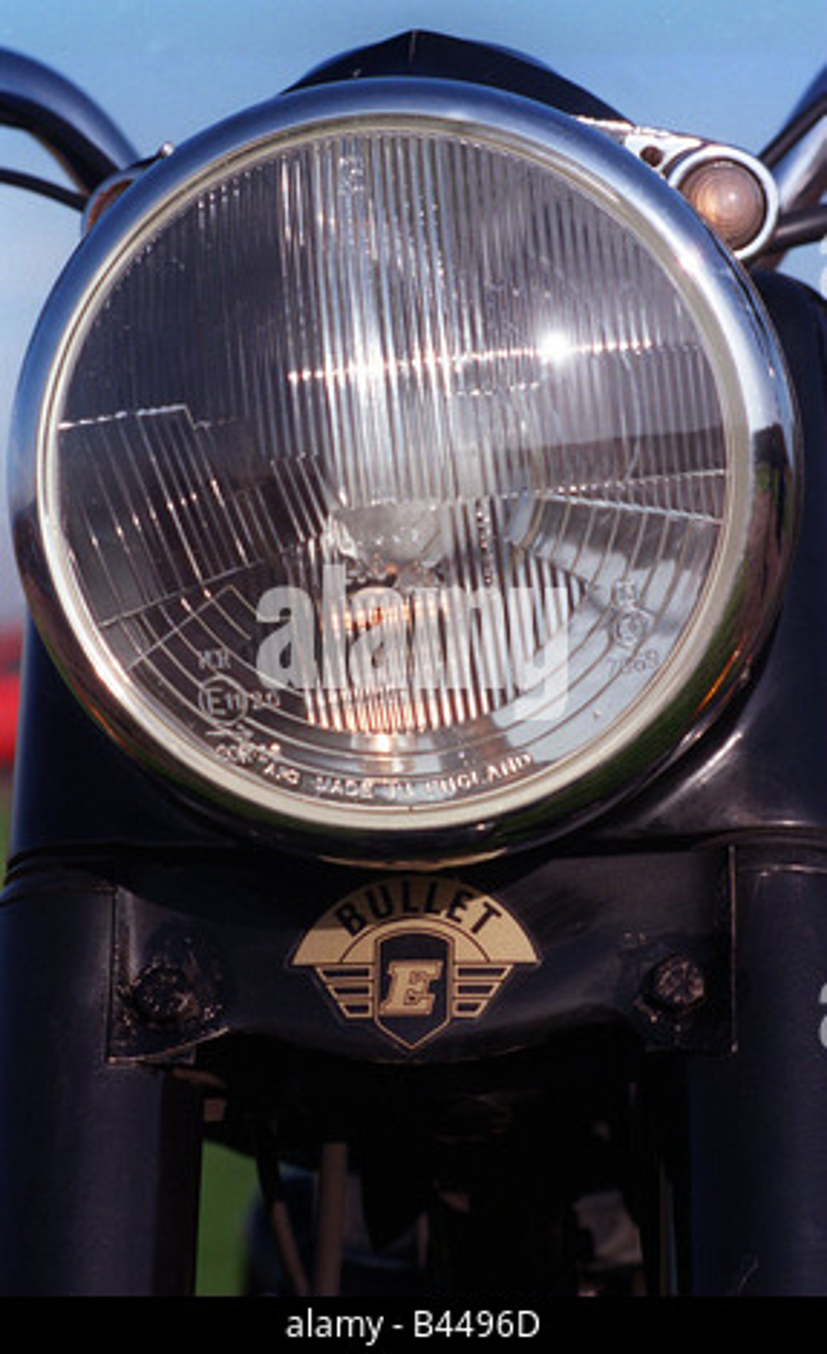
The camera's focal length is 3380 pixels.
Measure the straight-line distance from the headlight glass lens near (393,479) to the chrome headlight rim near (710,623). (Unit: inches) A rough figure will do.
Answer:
The chrome headlight rim near (710,623) lies at a distance from the headlight glass lens near (393,479) of about 3 in.
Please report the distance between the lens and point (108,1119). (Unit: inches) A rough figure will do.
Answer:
From the lens, point (108,1119) is about 33 in away.
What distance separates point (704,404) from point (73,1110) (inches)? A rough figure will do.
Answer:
The Euclidean distance from point (704,404) to point (73,1110) measures 9 in.
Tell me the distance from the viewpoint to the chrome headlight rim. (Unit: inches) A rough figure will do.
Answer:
The chrome headlight rim has a depth from the camera of 32 in.
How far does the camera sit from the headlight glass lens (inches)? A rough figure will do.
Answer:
From the lens, the headlight glass lens is about 32 in away.
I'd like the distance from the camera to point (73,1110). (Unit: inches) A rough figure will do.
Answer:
Relative to the camera, point (73,1110) sits at a depth of 33 in.
